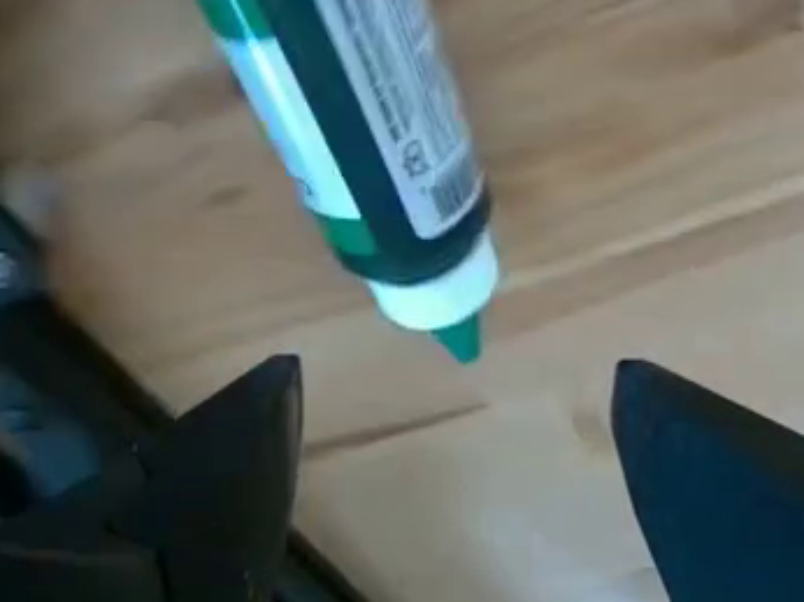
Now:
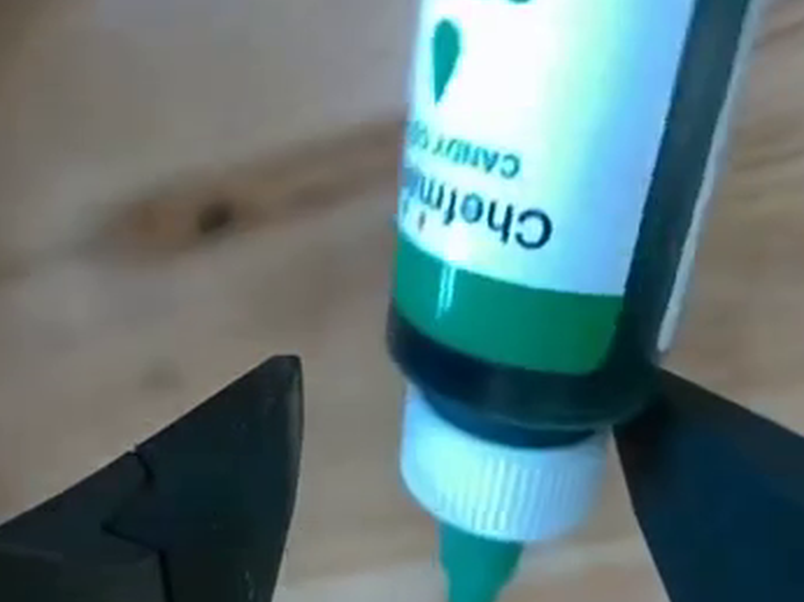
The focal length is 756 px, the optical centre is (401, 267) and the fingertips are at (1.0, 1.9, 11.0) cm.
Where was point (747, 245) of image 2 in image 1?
[620, 57]
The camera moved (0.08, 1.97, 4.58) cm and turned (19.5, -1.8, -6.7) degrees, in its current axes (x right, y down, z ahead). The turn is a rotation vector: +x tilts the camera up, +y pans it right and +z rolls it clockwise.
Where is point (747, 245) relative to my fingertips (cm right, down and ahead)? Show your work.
Match in image 1: (620, 57)
Lens distortion: small
With the camera's turn undone = (620, 57) rotated by (-19.5, 1.8, 6.7) degrees = (647, 346)
Disparity in y = 346 - 245 = 101 px
Pixels from centre = 346 - 267 = 79 px
Depth = (focal length * move down - pixels from centre * move ahead) / disparity = (756 * 1.97 - 79 * 4.58) / 101 = (1489.32 - 361.82) / 101 = 1127.5 / 101 = 11.2 cm
Right of the camera = (x - centre x) * depth / focal length = (747 - 401) * 11.2 / 756 = 5.1 cm
Down from the camera = (y - centre y) * depth / focal length = (245 - 267) * 11.2 / 756 = -0.3 cm
Offset = (right, down, depth) - fingertips = (5.1, -0.3, 11.2) - (1.0, 1.9, 11.0) = (4.1, -2.2, 0.2) cm
Would closing now pinch that exact spot? no
